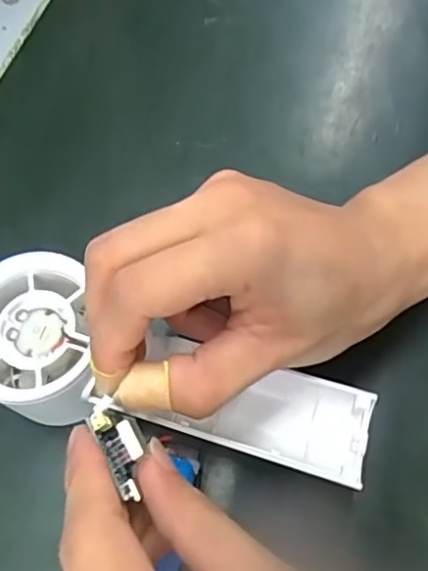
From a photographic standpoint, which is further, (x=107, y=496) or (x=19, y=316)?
(x=19, y=316)

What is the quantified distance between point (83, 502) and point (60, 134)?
217 millimetres

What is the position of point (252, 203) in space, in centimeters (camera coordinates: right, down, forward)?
(1.3, -2.8, 19.2)

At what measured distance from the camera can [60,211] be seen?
0.304m

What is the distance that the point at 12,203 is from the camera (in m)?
0.306

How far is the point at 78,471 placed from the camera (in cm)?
17.9

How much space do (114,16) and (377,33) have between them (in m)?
0.167

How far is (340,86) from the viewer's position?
1.062ft

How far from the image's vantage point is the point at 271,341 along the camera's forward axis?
202 millimetres

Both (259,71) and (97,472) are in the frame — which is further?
(259,71)

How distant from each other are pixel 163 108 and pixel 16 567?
0.233m

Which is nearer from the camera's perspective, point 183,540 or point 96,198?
point 183,540

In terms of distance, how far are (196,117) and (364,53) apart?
0.108 meters

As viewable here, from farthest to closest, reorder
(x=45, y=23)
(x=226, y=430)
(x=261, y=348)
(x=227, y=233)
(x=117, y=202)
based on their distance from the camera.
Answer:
(x=45, y=23) > (x=117, y=202) > (x=226, y=430) > (x=261, y=348) > (x=227, y=233)

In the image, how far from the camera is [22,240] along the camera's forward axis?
29.6 cm

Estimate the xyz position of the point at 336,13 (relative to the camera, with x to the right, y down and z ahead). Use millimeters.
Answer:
(77, -171, 349)

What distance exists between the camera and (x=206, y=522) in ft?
0.603

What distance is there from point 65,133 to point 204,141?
0.080m

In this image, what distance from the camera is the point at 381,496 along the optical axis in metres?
0.248

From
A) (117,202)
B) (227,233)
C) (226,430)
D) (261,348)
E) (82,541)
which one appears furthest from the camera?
(117,202)

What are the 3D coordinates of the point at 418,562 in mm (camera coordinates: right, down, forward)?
(78, 105, 239)

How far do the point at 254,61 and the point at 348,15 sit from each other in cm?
6.9

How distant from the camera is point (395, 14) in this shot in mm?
345
